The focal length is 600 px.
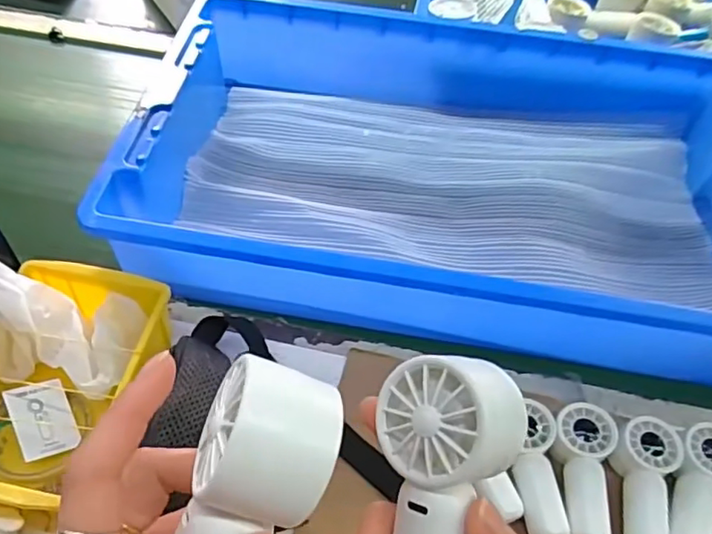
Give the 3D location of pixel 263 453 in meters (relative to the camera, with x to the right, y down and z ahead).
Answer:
(-0.026, 0.053, 0.160)

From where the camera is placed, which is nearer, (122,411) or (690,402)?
(122,411)

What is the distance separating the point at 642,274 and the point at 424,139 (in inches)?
11.35

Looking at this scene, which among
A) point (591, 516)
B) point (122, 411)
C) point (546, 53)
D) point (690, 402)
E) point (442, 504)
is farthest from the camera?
point (546, 53)

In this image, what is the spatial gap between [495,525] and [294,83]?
0.676 m

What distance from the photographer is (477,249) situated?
0.646m

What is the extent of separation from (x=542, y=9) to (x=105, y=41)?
23.28 inches

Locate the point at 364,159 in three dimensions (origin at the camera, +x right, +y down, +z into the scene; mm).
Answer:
(6, -122, 729)

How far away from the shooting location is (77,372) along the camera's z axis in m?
0.443

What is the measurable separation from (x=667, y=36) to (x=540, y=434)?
62.7 centimetres

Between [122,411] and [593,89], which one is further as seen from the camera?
[593,89]

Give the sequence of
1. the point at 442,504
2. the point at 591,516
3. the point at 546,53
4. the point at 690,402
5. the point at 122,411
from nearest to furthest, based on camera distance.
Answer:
the point at 122,411 → the point at 442,504 → the point at 591,516 → the point at 690,402 → the point at 546,53

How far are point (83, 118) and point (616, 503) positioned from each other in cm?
73.7

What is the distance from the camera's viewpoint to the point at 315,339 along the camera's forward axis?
0.552 metres

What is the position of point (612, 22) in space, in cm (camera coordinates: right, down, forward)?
(33.3, -31.4, 87.3)

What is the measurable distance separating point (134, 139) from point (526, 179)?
428 mm

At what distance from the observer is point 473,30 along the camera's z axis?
73.5 centimetres

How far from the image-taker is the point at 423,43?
74.9cm

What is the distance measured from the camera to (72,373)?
0.442 m

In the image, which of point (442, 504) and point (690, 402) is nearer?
point (442, 504)

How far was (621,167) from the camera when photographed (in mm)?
756

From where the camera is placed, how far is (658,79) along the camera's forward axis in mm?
748

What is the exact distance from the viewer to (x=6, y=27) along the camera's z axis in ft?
2.774
